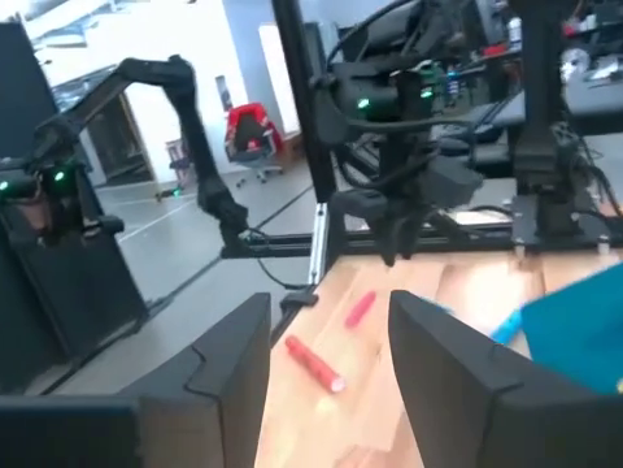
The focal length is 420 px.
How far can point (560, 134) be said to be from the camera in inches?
23.48

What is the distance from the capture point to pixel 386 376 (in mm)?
483

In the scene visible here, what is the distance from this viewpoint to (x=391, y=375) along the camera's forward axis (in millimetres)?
483

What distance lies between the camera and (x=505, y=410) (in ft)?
0.193

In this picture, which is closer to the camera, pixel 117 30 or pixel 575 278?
pixel 575 278

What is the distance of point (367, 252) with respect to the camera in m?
0.797

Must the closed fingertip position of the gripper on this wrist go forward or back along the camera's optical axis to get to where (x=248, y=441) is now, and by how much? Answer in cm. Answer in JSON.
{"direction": "back", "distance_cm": 3.5}

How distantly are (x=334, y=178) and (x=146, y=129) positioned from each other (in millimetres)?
5310

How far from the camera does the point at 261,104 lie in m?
5.770

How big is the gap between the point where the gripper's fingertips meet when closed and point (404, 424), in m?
0.357

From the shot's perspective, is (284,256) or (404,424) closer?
(404,424)

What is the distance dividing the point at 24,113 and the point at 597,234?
7.628 ft

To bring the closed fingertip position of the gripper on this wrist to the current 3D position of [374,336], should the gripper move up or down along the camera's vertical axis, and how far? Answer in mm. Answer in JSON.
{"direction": "down", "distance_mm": 115}

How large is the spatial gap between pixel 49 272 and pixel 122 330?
573 mm

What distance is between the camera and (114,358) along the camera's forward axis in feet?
7.398

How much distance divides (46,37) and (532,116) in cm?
511.5

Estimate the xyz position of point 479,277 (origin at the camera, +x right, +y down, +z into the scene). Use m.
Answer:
(0.249, 0.064, 0.635)

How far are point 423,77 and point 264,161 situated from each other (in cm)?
571.8

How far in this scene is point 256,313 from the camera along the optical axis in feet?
0.293

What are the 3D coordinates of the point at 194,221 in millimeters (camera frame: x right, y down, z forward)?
(-1279, -135, 4527)

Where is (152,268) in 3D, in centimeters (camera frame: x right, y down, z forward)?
(-132.7, 28.6, 344.9)

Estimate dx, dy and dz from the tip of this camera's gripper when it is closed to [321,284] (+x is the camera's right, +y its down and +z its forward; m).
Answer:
(0.010, 0.066, 0.614)

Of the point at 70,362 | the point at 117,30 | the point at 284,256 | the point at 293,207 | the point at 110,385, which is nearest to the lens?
the point at 284,256

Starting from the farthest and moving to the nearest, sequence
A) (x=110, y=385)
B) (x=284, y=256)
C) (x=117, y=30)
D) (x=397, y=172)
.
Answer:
(x=117, y=30) → (x=110, y=385) → (x=284, y=256) → (x=397, y=172)

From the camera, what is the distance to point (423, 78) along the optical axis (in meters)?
0.421

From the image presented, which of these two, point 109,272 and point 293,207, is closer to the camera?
point 109,272

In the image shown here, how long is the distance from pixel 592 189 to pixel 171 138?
216.35 inches
